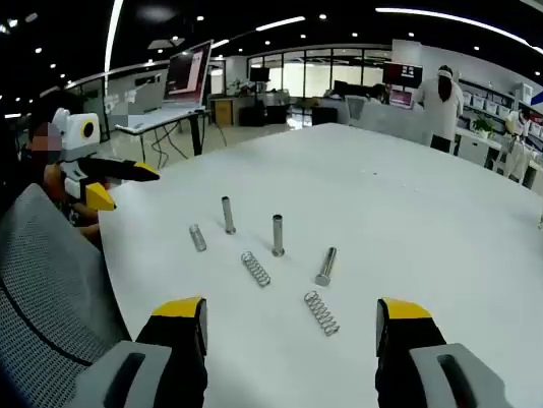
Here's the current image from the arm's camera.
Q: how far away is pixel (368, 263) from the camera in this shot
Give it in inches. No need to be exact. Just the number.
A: 10
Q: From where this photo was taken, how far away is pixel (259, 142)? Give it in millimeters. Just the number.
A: 791
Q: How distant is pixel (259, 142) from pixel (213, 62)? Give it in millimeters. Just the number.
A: 6066
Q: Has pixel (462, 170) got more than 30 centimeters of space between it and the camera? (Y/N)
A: Y
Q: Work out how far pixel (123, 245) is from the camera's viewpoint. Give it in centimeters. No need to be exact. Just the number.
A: 30
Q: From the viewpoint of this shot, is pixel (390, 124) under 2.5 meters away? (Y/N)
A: Y
